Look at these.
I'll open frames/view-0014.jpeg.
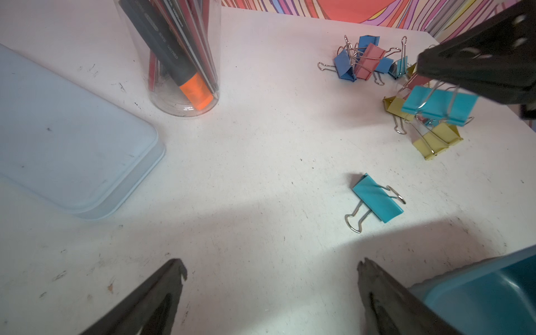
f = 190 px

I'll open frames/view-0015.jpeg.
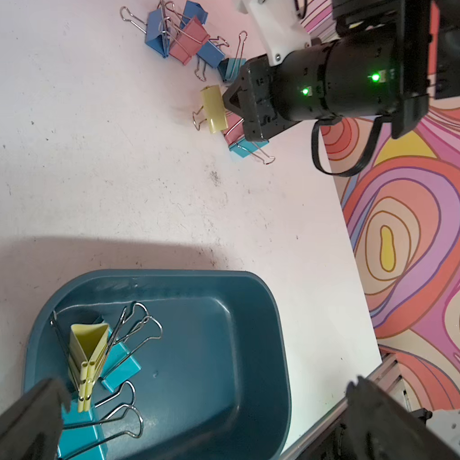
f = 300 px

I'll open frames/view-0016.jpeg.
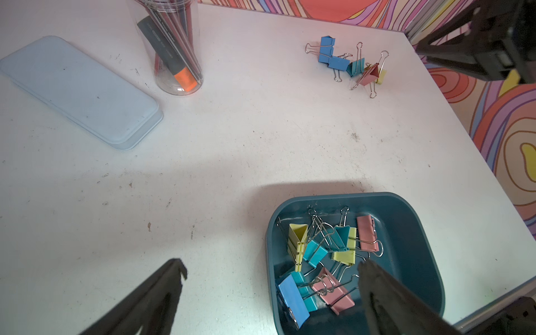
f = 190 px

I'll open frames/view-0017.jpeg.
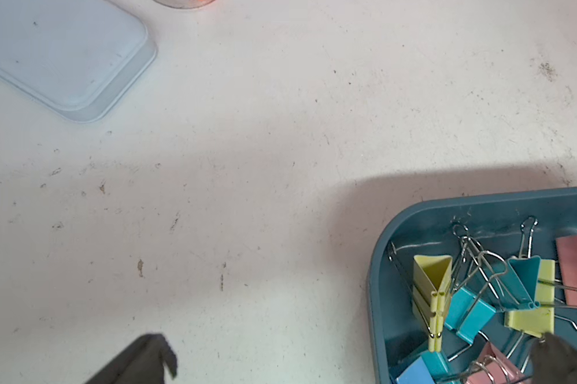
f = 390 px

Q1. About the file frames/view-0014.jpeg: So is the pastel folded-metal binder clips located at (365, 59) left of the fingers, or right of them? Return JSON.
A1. {"estimate": "right"}

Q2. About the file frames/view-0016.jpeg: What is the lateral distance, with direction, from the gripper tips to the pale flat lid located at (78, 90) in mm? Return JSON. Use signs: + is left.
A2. {"left_mm": 273}

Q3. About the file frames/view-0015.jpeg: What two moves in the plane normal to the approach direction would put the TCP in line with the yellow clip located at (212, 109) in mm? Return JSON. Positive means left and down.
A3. {"left_mm": -12, "down_mm": -40}

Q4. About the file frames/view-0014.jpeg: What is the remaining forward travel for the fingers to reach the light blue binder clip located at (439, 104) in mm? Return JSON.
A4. {"estimate_mm": 129}

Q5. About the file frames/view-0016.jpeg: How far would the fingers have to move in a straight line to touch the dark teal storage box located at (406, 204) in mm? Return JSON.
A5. {"estimate_mm": 292}

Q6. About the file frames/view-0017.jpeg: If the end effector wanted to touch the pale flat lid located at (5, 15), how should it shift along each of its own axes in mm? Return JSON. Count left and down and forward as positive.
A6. {"left_mm": 256, "down_mm": -35, "forward_mm": 237}

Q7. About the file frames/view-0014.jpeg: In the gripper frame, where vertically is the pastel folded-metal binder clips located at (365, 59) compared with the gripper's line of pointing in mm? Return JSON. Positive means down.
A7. {"down_mm": -94}

